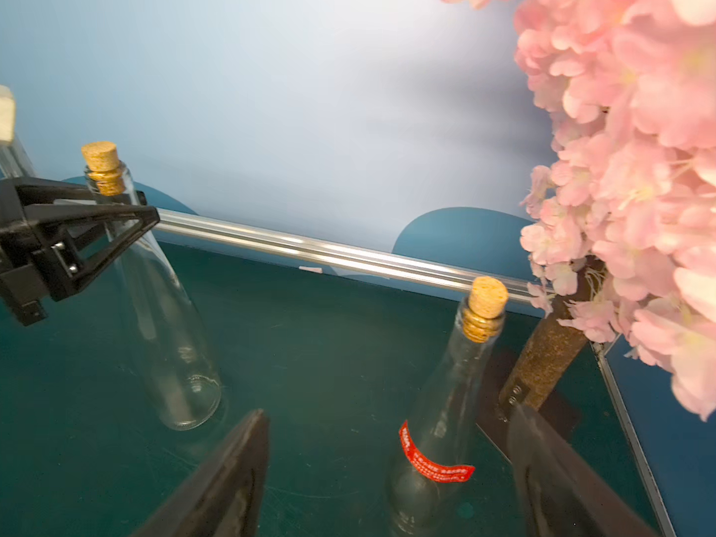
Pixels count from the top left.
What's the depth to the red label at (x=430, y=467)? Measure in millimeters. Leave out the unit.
291
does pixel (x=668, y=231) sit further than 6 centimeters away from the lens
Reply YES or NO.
YES
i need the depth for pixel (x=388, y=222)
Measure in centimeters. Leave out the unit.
60.9
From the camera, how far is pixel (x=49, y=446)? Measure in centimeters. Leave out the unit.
46.5
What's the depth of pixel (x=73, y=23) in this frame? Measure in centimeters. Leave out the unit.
54.4
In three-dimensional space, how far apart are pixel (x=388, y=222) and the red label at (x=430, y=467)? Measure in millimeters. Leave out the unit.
397
